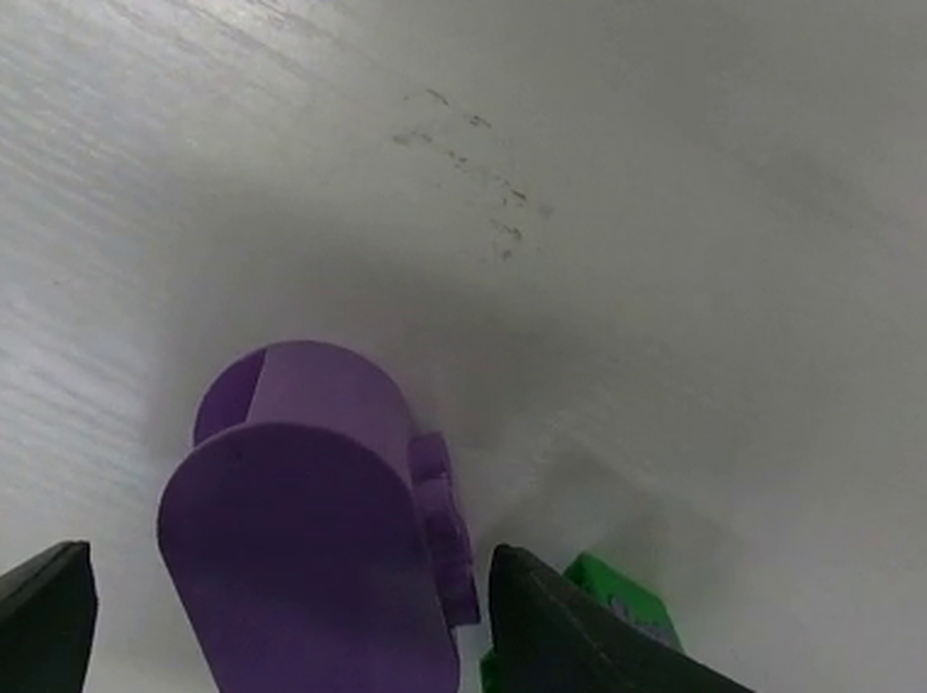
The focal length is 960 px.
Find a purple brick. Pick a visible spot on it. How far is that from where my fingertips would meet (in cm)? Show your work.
Where the fingertips would meet: at (287, 565), depth ≈ 14.9 cm
Purple brick: at (310, 555), depth ≈ 13.4 cm
Ahead = object depth - fingertip depth = 13.4 - 14.9 = -1.5 cm
Right of the fingertips ≈ 0.4 cm
Down from the fingertips ≈ -0.3 cm
Total distance = sqrt(ahead^2 + right^2 + down^2) = sqrt((-1.5)^2 + 0.4^2 + (-0.3)^2) = 1.6 cm
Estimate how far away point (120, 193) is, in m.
0.147
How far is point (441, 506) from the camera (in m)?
0.142
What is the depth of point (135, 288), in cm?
15.3
